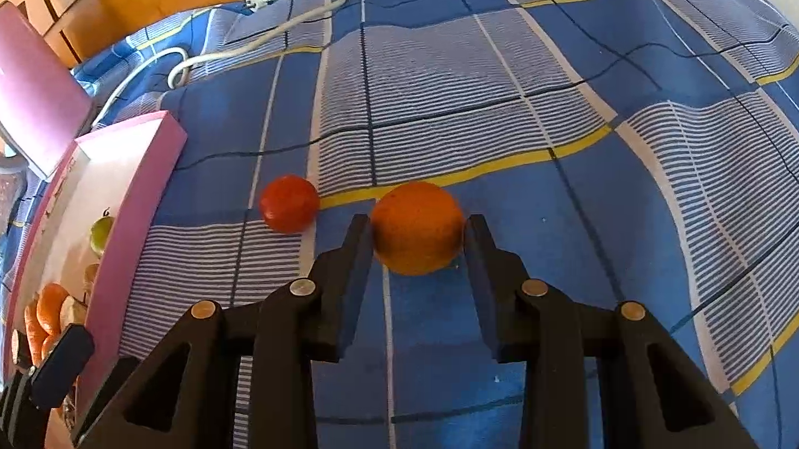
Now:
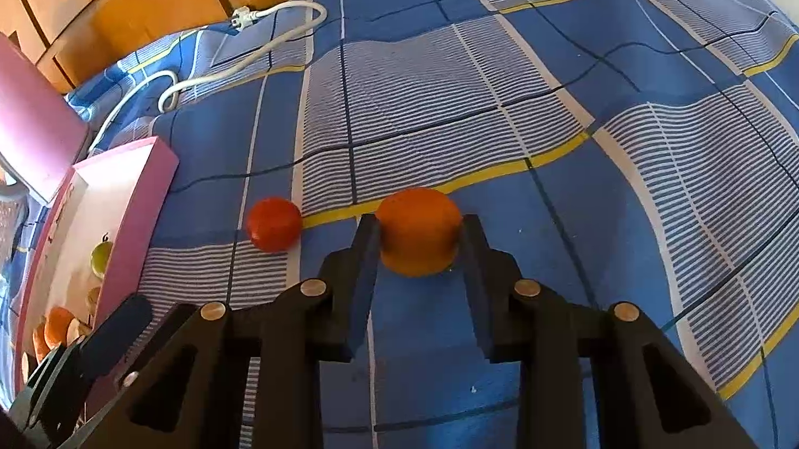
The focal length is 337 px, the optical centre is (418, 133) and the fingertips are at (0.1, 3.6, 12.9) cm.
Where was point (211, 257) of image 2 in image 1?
[218, 236]
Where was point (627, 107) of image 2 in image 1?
[649, 104]
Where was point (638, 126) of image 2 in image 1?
[659, 123]
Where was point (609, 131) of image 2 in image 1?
[632, 126]
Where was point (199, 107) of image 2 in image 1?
[210, 84]
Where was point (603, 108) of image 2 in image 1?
[625, 104]
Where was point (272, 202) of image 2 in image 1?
[287, 180]
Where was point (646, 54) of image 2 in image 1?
[666, 55]
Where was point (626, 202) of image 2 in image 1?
[649, 196]
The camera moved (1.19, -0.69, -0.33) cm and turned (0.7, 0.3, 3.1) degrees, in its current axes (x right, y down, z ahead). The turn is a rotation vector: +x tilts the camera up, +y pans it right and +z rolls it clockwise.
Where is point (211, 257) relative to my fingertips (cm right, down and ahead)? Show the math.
In image 1: (218, 236)
Lens distortion: too large to triangulate
Estimated depth ≈ 16.5 cm
Right of the camera ≈ -12.5 cm
Down from the camera ≈ 7.5 cm
Offset = (right, down, depth) − fingertips = (-12.5, 7.5, 16.5) − (0.1, 3.6, 12.9) = (-12.6, 3.9, 3.6) cm
Is that point where the fingertips would close? no
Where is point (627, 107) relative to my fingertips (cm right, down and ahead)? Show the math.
In image 1: (649, 104)
Lens distortion: too large to triangulate
Estimated depth ≈ 16.1 cm
Right of the camera ≈ 11.6 cm
Down from the camera ≈ -1.5 cm
Offset = (right, down, depth) − fingertips = (11.6, -1.5, 16.1) − (0.1, 3.6, 12.9) = (11.5, -5.1, 3.2) cm
Is that point where the fingertips would close? no
